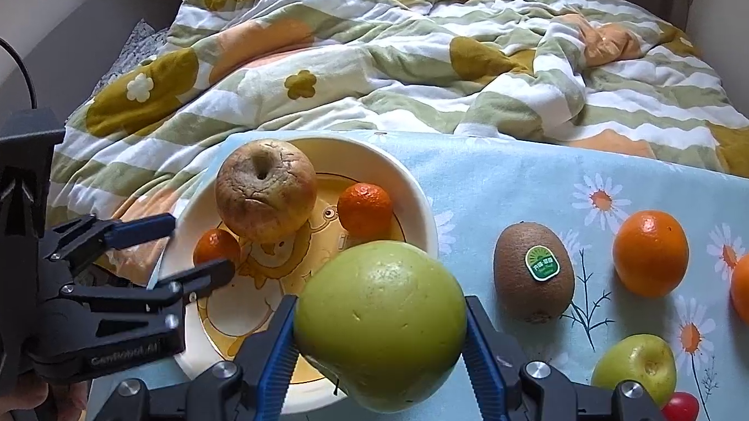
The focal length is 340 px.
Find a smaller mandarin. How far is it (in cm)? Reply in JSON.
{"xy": [363, 207], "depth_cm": 21.1}
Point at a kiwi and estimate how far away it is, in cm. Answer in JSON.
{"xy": [535, 281], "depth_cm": 16.9}
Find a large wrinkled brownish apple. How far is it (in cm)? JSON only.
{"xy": [265, 184], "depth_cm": 20.0}
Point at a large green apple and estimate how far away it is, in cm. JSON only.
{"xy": [381, 313], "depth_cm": 8.5}
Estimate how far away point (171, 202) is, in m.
0.57
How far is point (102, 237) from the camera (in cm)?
16.8
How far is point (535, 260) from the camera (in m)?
0.17
